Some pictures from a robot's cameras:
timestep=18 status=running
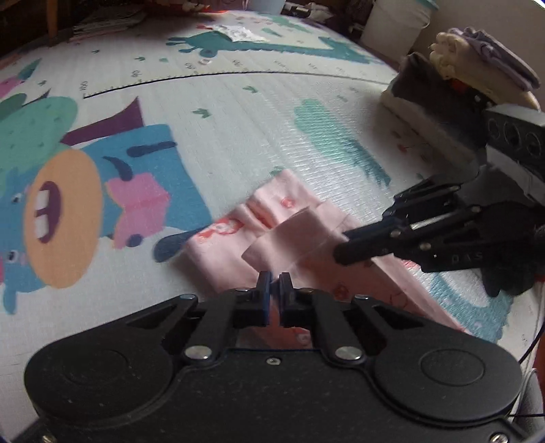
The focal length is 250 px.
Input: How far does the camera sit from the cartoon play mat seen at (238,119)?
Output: 32.3 cm
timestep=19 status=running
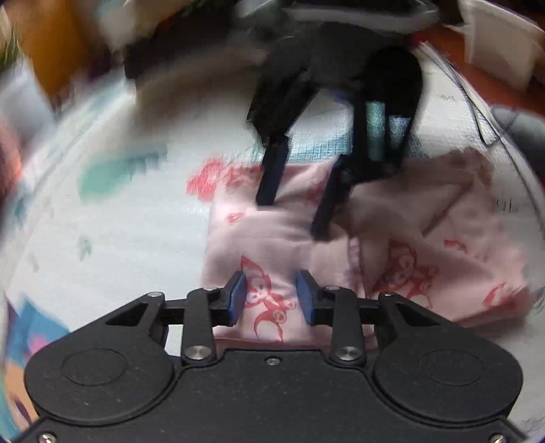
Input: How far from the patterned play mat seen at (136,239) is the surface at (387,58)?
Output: 24.7 cm
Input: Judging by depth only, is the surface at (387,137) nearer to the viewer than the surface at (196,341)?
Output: no
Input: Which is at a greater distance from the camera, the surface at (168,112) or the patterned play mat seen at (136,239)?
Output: the surface at (168,112)
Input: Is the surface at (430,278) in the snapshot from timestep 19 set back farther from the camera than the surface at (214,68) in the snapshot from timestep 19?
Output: no
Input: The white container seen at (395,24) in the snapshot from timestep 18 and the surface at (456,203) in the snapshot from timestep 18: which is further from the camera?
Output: the white container seen at (395,24) in the snapshot from timestep 18
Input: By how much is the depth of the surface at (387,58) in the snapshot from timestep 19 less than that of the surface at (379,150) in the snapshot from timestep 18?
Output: 27.0 cm
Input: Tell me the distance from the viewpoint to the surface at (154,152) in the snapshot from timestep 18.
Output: 25.4 cm
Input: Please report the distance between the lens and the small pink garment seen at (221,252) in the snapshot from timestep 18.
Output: 20.1 cm
